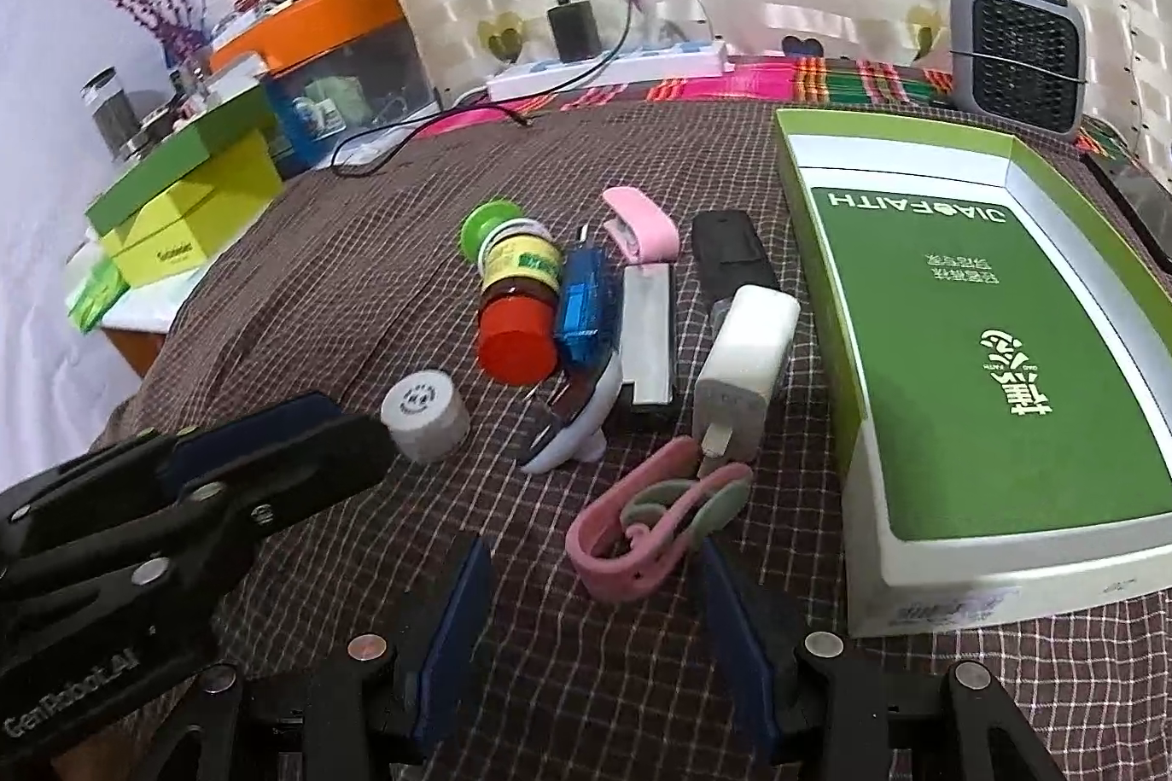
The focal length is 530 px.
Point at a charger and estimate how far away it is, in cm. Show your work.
Location: (742, 373)
Edges: (701, 369), (774, 392)
Apparent size = √((774 - 701)² + (392 - 369)²) = 77 px
Real size ≈ 1.9 cm
Depth = focal length · real size / apparent size = 530 · 1.9 / 77 = 13.1 cm
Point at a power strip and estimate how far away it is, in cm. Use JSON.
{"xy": [685, 61], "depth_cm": 41.5}
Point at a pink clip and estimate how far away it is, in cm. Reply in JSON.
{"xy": [627, 577], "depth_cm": 11.6}
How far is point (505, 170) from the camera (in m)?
0.326
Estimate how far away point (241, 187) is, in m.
0.441
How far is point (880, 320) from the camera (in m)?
0.164
